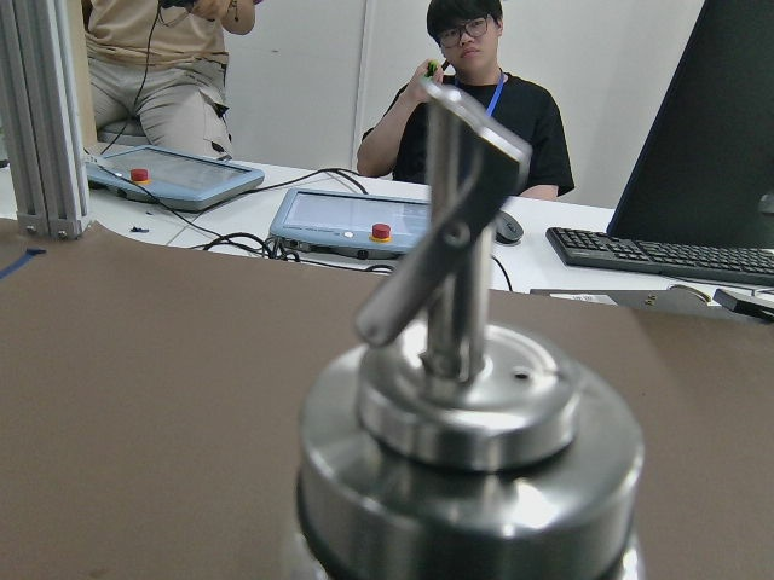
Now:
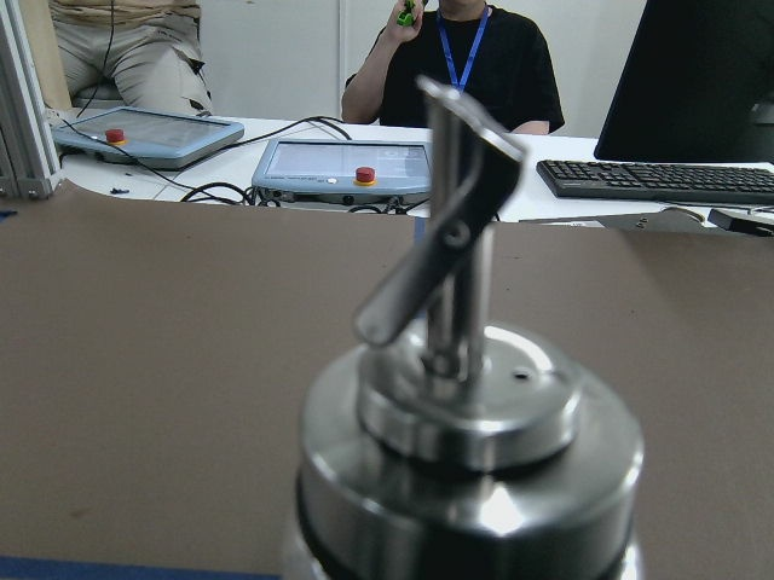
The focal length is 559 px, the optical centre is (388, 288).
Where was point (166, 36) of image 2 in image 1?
[193, 80]
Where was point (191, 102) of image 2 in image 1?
[213, 144]
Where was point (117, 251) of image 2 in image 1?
[141, 297]
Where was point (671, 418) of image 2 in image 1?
[682, 510]
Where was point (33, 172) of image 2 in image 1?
[65, 212]
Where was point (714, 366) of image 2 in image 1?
[723, 457]
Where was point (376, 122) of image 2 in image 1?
[391, 176]
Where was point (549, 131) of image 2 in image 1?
[557, 195]
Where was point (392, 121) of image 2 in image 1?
[408, 177]
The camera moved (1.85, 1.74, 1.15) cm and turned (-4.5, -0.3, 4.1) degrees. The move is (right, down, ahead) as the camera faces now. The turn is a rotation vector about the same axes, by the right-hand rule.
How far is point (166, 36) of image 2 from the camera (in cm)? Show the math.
Match in image 1: (193, 80)
Lens distortion: small
Corrected for the turn = (193, 80) rotated by (4.5, 0.3, -4.1) degrees = (174, 44)
Disparity in x = 174 − 166 = 8 px, too small to triangulate
Depth by eye ≈ 145.1 cm
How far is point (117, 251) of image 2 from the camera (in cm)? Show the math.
Match in image 1: (141, 297)
Lens distortion: small
Corrected for the turn = (141, 297) rotated by (4.5, 0.3, -4.1) degrees = (144, 271)
Disparity in x = 144 − 117 = 27 px
Pixels from centre = 144 − 388 = -244 px
Depth = (focal length × move right − pixels from centre × move ahead) / disparity = (559 × 1.85 − (-244) × 1.15) / 27 = (1034.15 − (-280.6)) / 27 = 1314.75 / 27 = 48.7 cm
